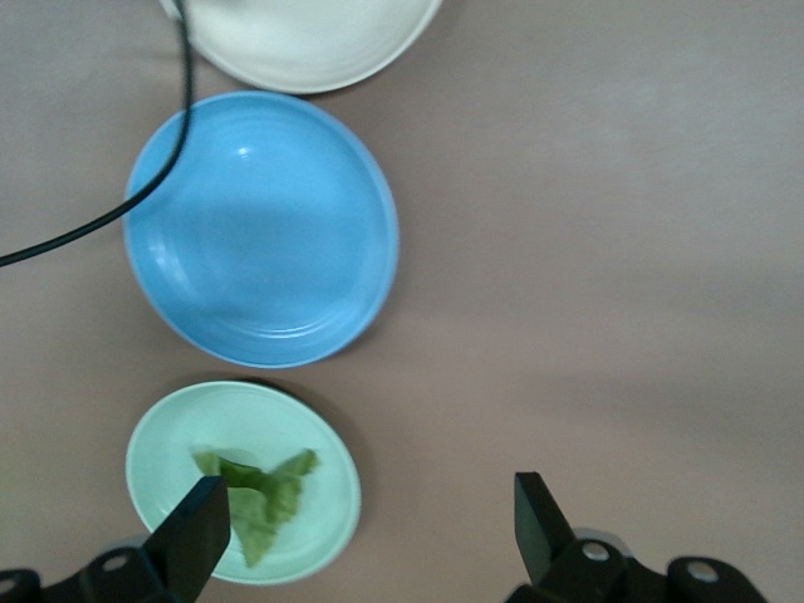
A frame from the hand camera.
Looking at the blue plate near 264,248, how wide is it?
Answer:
Roughly 17.9 cm.
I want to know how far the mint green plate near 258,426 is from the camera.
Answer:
I'd say 40.5 cm.
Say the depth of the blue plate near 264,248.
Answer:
About 36.4 cm from the camera.
